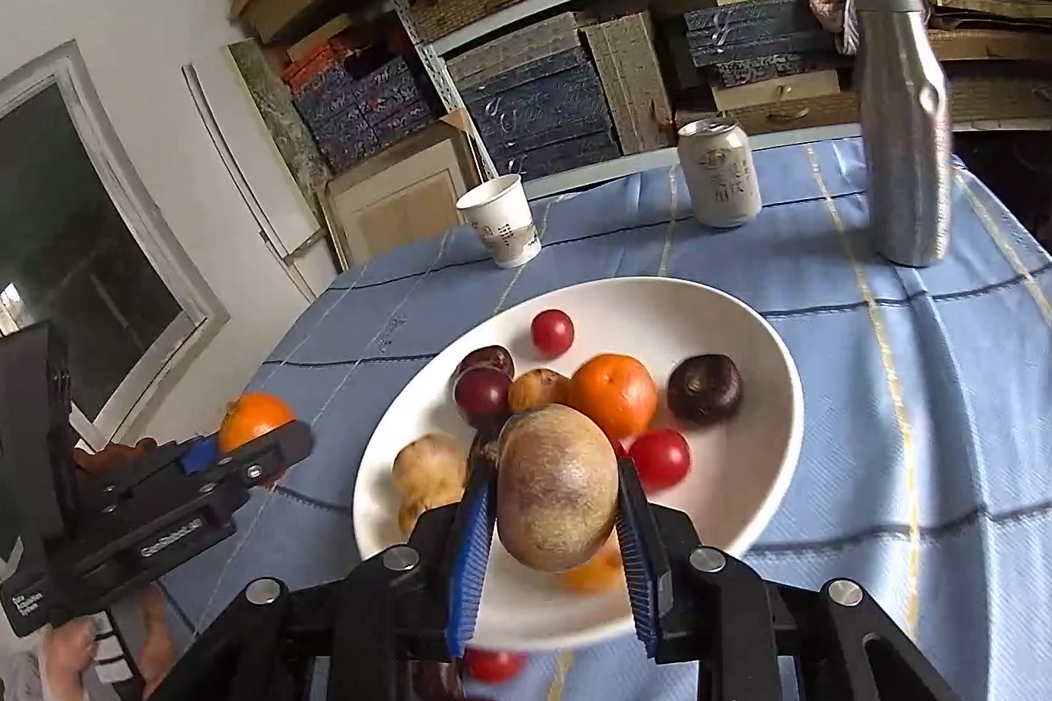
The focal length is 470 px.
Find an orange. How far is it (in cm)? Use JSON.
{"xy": [614, 389], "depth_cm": 23.1}
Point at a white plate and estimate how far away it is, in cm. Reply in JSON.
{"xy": [660, 321], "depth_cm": 30.4}
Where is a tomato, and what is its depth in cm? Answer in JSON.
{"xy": [660, 454], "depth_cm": 20.4}
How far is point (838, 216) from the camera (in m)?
0.34
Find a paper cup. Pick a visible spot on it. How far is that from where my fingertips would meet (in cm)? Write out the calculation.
Where the fingertips would meet: pixel (560, 482), depth ≈ 12.9 cm
Paper cup: pixel (496, 208), depth ≈ 44.0 cm
Ahead = object depth - fingertip depth = 44.0 - 12.9 = 31.1 cm
Right of the fingertips ≈ -6.0 cm
Down from the fingertips ≈ -17.9 cm
Distance = √(ahead² + right² + down²) = √(31.1² + (-6.0)² + (-17.9)²) = 36.4 cm
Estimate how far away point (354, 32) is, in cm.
127.0
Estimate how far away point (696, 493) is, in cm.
20.9
